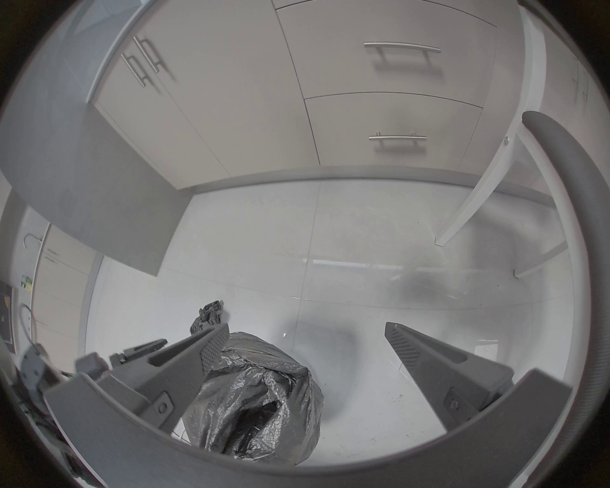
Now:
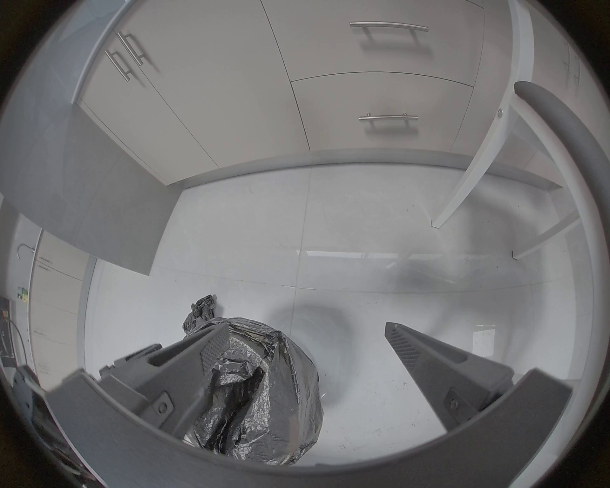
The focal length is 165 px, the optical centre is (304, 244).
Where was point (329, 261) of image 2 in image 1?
[334, 275]
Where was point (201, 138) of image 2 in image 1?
[214, 148]
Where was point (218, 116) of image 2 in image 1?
[233, 128]
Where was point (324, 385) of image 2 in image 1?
[324, 394]
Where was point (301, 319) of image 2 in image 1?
[305, 329]
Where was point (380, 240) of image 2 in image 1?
[385, 256]
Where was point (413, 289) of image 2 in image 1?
[415, 305]
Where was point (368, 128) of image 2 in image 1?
[377, 146]
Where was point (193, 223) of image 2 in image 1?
[203, 228]
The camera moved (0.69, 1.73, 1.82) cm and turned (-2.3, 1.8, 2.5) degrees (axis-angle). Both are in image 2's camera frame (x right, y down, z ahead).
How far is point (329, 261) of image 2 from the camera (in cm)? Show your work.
Same point in image 1: (334, 275)
Lens distortion: small
Without the rotation = (334, 275) rotated by (2.3, -1.8, -2.5) degrees = (330, 267)
Parallax in y = 267 - 261 = 6 px, too small to triangulate
Estimated depth ≈ 45.6 cm
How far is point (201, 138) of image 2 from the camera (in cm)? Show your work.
Same point in image 1: (214, 148)
Lens distortion: too large to triangulate
Estimated depth ≈ 44.6 cm
